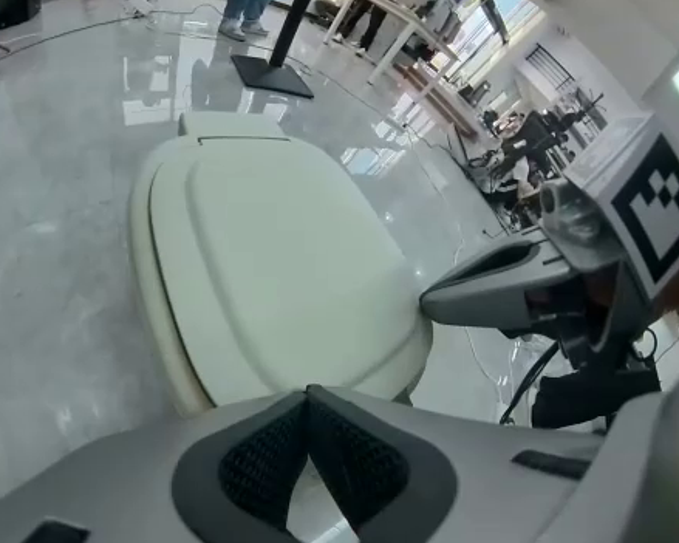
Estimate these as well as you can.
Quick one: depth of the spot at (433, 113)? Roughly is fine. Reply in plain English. Close to 2.8 metres.
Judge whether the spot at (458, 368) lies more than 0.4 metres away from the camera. Yes.
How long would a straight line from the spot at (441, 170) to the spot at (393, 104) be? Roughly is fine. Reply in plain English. About 0.9 metres apart.
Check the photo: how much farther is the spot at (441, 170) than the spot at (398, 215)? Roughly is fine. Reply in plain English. by 0.6 metres
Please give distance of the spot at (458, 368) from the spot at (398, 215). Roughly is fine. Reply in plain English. It's about 0.7 metres.
